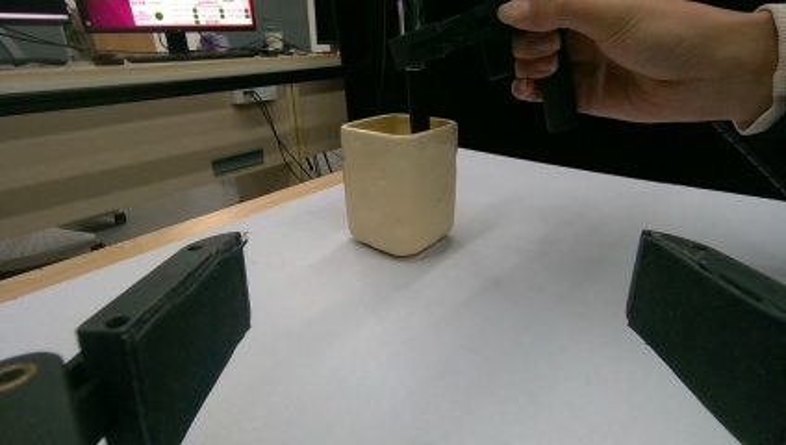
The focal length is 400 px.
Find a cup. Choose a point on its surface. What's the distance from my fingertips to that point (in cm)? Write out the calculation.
Where the fingertips would meet: pixel (427, 249), depth ≈ 11.4 cm
Cup: pixel (399, 162), depth ≈ 31.6 cm
Forward = object depth - fingertip depth = 31.6 - 11.4 = 20.2 cm
Right of the fingertips ≈ -0.5 cm
Down from the fingertips ≈ -5.5 cm
Straight-line distance = √(forward² + right² + down²) = √(20.2² + (-0.5)² + (-5.5)²) = 20.9 cm
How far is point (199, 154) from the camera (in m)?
1.43
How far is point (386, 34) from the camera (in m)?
1.30
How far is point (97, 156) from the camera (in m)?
1.21
